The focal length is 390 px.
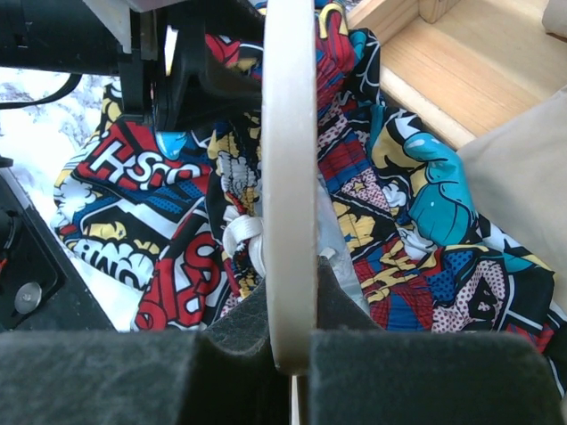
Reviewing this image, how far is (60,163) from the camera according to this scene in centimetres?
45.0

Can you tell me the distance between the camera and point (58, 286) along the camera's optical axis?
391mm

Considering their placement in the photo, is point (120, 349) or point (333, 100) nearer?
point (120, 349)

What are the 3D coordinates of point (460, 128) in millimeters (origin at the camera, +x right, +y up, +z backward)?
(122, 58, -255)

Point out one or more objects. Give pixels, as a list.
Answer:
- hanger (288,132)

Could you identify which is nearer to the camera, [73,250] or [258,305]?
[258,305]

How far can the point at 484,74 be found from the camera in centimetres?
31.2

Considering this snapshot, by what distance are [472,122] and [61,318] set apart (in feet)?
1.341

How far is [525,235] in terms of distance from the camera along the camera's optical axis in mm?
227

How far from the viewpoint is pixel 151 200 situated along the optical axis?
357 millimetres

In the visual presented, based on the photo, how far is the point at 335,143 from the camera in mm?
319

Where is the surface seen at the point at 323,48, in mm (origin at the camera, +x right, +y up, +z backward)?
(26, 105, -245)

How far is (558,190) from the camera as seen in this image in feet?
0.719

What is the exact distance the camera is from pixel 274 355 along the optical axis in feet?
0.213

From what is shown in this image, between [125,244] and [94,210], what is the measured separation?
51 millimetres

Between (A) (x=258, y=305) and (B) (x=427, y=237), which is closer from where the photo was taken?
(A) (x=258, y=305)

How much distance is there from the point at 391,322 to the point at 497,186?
0.364ft

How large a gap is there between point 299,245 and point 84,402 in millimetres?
38
